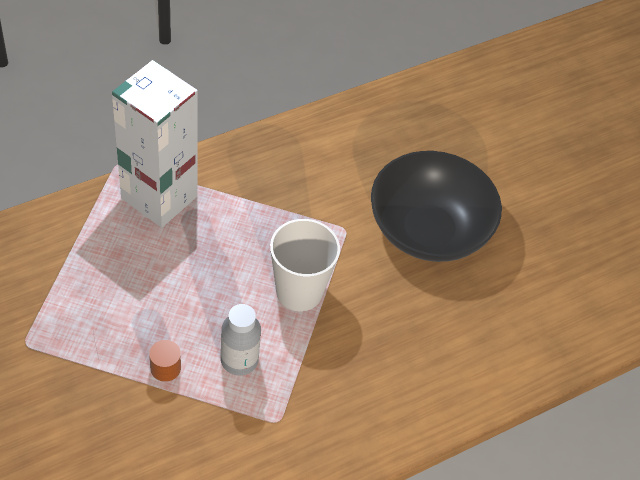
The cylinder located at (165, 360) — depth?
1.34 m
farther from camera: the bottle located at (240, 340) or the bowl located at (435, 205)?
the bowl
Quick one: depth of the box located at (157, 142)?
1.35 m
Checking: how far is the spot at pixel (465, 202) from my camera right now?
1.54 m
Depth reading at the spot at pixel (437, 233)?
1.52 m
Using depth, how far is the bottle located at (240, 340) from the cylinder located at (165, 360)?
0.09 m
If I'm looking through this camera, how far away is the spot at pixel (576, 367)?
1.43 m
